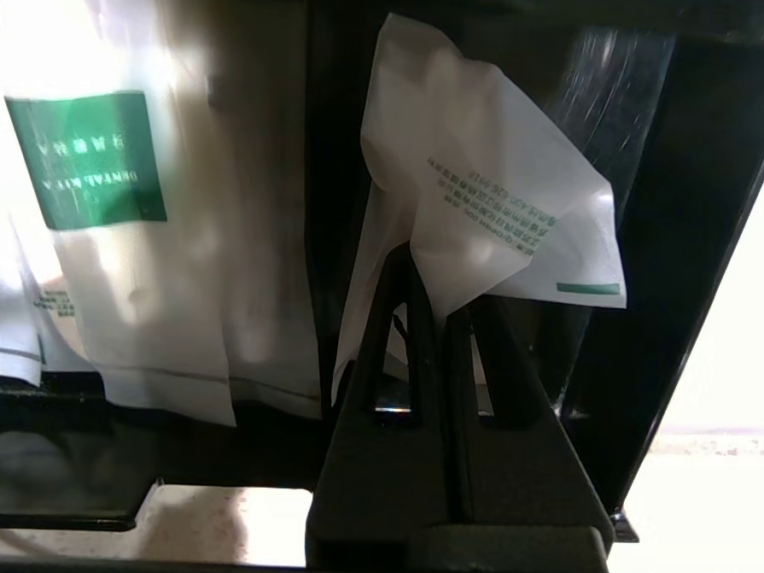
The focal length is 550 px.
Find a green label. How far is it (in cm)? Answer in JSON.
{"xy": [84, 136], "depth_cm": 11.3}
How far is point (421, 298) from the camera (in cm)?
11.2
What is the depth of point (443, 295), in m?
0.11
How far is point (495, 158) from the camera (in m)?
0.10
